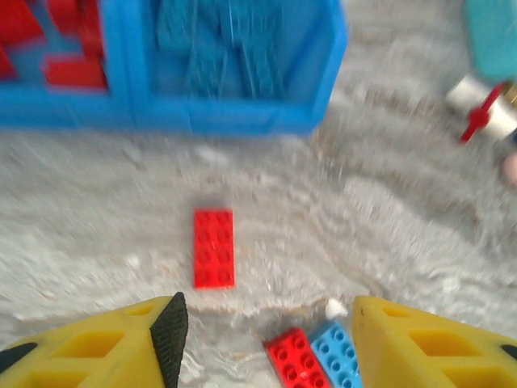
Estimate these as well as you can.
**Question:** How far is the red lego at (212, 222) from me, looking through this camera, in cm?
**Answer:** About 26.3 centimetres from the camera.

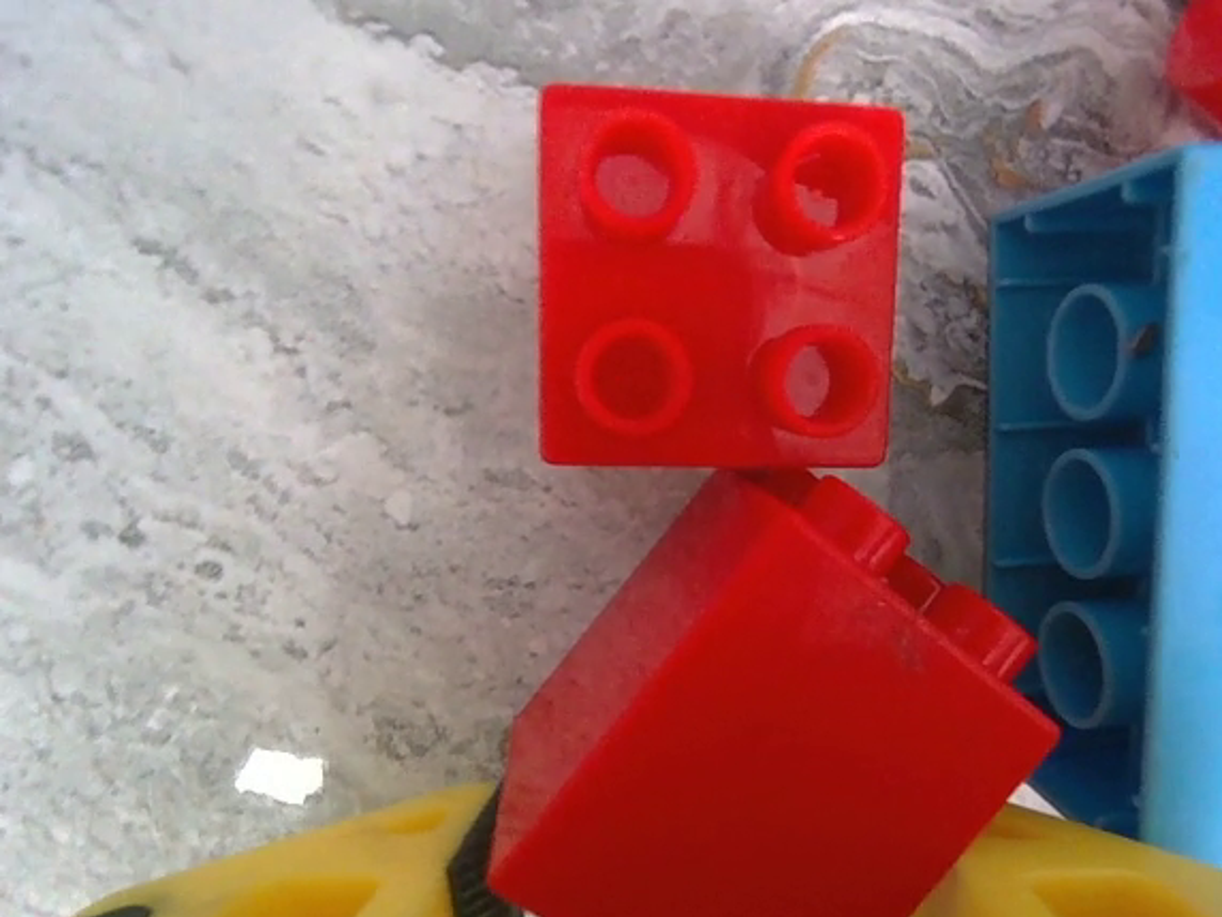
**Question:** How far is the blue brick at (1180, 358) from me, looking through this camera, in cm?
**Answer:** About 6.7 centimetres from the camera.

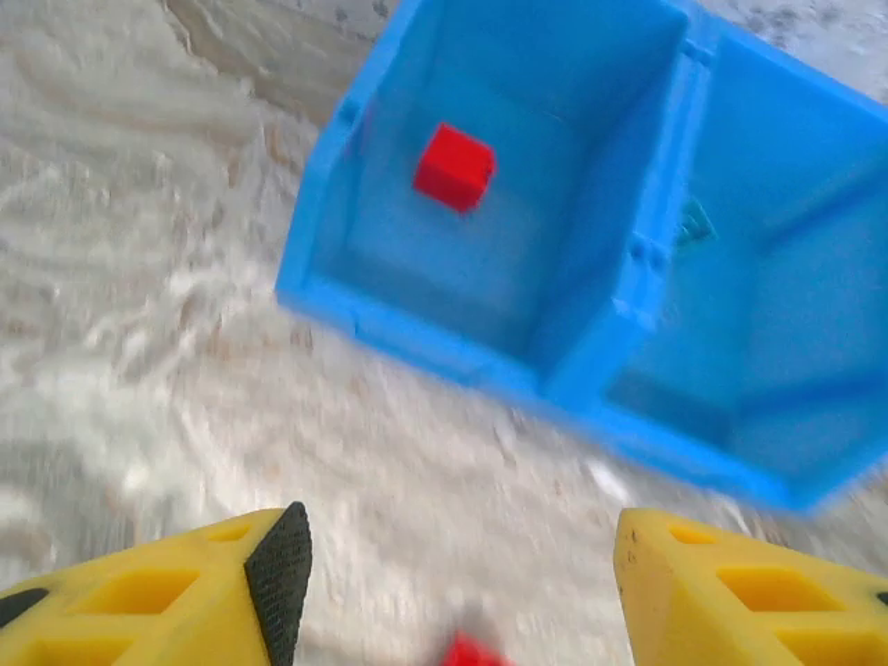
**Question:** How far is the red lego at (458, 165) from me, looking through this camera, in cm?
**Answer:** About 32.9 centimetres from the camera.

